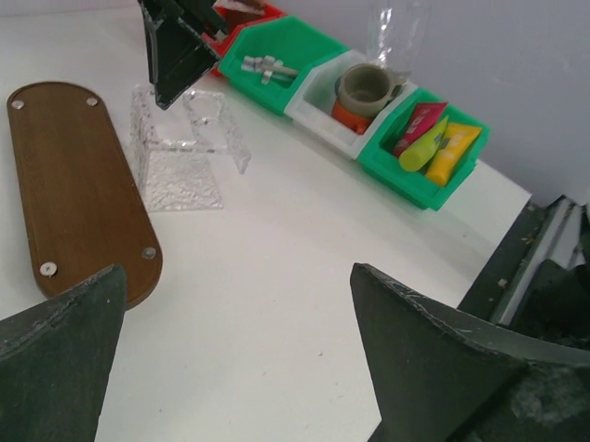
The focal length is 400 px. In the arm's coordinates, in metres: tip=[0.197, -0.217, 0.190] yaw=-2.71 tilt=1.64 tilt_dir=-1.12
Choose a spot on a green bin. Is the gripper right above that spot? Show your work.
Green bin: at (402, 179)
Going straight down, the gripper lands at: (172, 426)
Error right in the picture ≈ 0.252 m
Error up in the picture ≈ 0.300 m
Picture right, in the arm's axes = (cos(yaw), sin(yaw)) = (cos(-2.71), sin(-2.71)) = (-0.908, -0.418)
Picture up, in the arm's axes = (-sin(yaw), cos(yaw)) = (0.418, -0.908)
Move = error right * picture right + error up * picture up = 0.252 * (-0.908, -0.418) + 0.300 * (0.418, -0.908) = (-0.103, -0.378) m
Target = tip + move = (0.197, -0.217) + (-0.103, -0.378) = (0.094, -0.595) m
Length of the move = sqrt((-0.103)^2 + (-0.378)^2) = 0.392 m
Lined up (within 0.02 m)? 0.392 >= 0.02, so no
